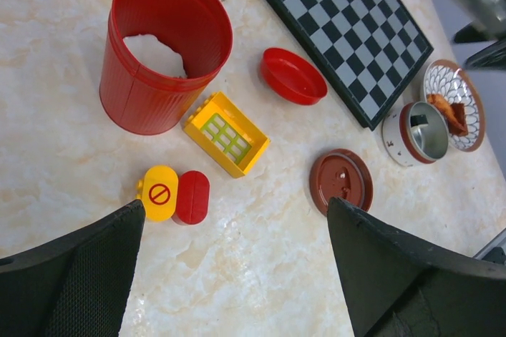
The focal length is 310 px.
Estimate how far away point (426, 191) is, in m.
0.596
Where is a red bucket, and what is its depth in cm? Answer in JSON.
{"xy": [147, 97], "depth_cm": 27.8}
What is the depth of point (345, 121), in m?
0.536
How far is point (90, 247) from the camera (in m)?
0.092
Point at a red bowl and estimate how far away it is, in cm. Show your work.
Location: (292, 76)
Endpoints: (262, 57), (322, 97)
Span in the image = √((322 - 262)² + (97 - 57)²) = 72 px
Physical span ≈ 10.9 cm
Depth = focal length × physical span / span in the image = 310 × 10.9 / 72 = 46.9 cm
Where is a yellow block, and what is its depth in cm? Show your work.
Location: (157, 187)
Endpoints: (157, 165), (157, 222)
Span in the image = 222 - 165 = 57 px
Physical span ≈ 6.3 cm
Depth = focal length × physical span / span in the image = 310 × 6.3 / 57 = 34.3 cm
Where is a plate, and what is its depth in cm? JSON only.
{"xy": [448, 82], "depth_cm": 67.9}
